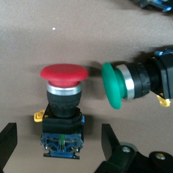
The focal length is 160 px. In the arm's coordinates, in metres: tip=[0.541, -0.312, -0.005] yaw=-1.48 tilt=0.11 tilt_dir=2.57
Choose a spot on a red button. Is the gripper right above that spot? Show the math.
Red button: pixel (62, 111)
Where the gripper would land: (59, 135)
Offset right in the picture ~ 0.006 m
Offset up in the picture ~ 0.036 m
Picture right, in the arm's axes = (cos(yaw), sin(yaw)) = (cos(-1.48), sin(-1.48)) = (0.091, -0.996)
Picture up, in the arm's axes = (-sin(yaw), cos(yaw)) = (0.996, 0.091)
Move = offset right * picture right + offset up * picture up = 0.006 * (0.091, -0.996) + 0.036 * (0.996, 0.091) = (0.036, -0.003) m
Target = tip + move = (0.541, -0.312) + (0.036, -0.003) = (0.577, -0.315) m
Length of the move = sqrt(0.036**2 + (-0.003)**2) = 0.036 m
Lined up (within 0.02 m)? 0.036 >= 0.02, so no
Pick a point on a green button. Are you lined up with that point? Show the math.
Green button: pixel (141, 85)
Where the gripper would land: (59, 135)
Offset right in the picture ~ 0.066 m
Offset up in the picture ~ 0.059 m
Picture right, in the arm's axes = (cos(yaw), sin(yaw)) = (cos(-1.48), sin(-1.48)) = (0.091, -0.996)
Picture up, in the arm's axes = (-sin(yaw), cos(yaw)) = (0.996, 0.091)
Move = offset right * picture right + offset up * picture up = 0.066 * (0.091, -0.996) + 0.059 * (0.996, 0.091) = (0.065, -0.060) m
Target = tip + move = (0.541, -0.312) + (0.065, -0.060) = (0.606, -0.372) m
Length of the move = sqrt(0.065**2 + (-0.060)**2) = 0.088 m
Lined up (within 0.02 m)? 0.088 >= 0.02, so no
